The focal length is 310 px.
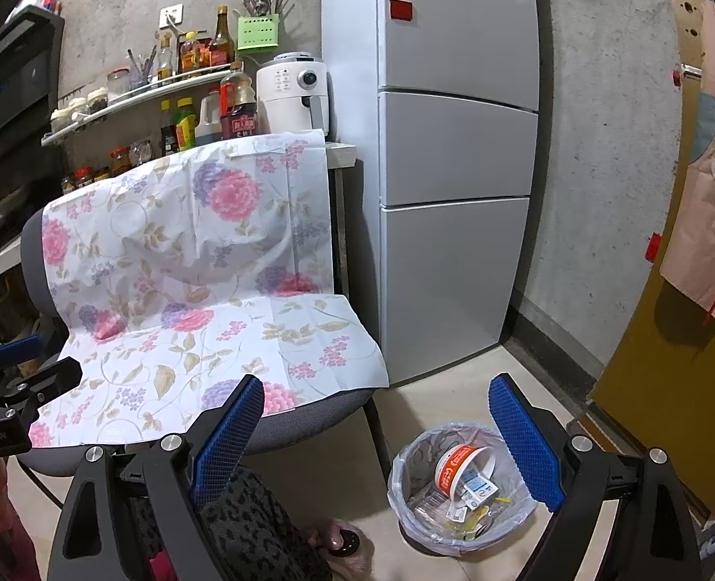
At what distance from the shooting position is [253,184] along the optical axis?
1.985 ft

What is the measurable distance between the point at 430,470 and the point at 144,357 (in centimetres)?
64.8

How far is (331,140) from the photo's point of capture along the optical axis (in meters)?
0.940

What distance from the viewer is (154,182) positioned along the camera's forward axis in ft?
1.751

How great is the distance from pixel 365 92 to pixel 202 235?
19.38 inches

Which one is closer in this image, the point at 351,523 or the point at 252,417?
the point at 252,417

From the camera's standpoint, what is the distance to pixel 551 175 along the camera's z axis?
79.4cm

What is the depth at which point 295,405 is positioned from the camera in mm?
404

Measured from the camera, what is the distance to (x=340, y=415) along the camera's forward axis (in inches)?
16.03

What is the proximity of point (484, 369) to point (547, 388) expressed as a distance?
25.7cm

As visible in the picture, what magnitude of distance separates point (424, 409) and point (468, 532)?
492mm

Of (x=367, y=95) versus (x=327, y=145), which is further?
(x=327, y=145)

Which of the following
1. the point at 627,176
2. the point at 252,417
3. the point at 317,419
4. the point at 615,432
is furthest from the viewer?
the point at 615,432

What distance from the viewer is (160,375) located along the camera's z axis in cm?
44.5

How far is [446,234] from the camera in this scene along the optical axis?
29.94 inches

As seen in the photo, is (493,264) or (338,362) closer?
(338,362)

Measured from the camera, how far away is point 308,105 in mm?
775

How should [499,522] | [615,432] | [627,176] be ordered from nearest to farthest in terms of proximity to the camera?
[499,522]
[627,176]
[615,432]

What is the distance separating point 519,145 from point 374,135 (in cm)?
42.2

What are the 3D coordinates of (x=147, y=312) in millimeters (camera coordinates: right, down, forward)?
(-498, 50, 604)

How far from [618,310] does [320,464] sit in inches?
38.67

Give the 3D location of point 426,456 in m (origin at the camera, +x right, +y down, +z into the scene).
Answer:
(0.143, 0.352, 0.572)

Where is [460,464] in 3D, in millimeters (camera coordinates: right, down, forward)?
(198, 340, 507)
